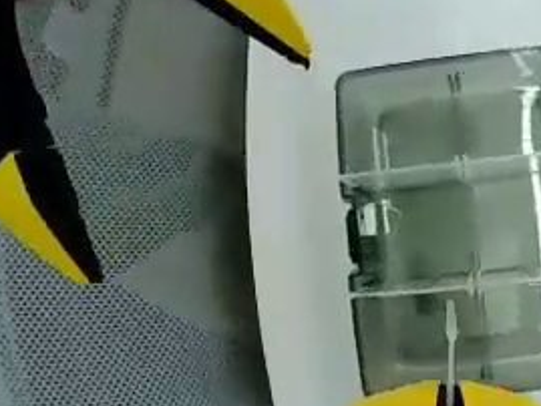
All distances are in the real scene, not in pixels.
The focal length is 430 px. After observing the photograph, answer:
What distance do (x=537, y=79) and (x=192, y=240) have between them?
0.24 meters

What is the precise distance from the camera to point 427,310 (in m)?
0.21

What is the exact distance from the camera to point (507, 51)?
0.17m

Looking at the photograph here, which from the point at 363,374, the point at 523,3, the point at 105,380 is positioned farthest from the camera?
the point at 105,380

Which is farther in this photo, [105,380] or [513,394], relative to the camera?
[105,380]

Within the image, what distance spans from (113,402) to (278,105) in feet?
0.71

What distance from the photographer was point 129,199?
0.27 meters

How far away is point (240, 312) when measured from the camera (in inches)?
11.56

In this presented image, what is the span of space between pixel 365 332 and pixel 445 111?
0.425 ft

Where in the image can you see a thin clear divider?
(451, 352)

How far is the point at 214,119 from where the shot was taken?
30.7 cm

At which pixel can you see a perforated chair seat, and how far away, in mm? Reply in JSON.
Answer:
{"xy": [129, 368], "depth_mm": 245}

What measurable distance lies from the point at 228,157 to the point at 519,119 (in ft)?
0.65

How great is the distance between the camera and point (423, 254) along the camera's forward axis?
21.9cm

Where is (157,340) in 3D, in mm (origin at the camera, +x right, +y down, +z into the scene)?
(-78, 85, 259)

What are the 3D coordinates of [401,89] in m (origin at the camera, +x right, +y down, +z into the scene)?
(0.068, -0.062, 0.215)

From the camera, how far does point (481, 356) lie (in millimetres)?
197

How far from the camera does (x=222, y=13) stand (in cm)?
10.6

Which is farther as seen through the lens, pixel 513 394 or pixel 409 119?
pixel 409 119
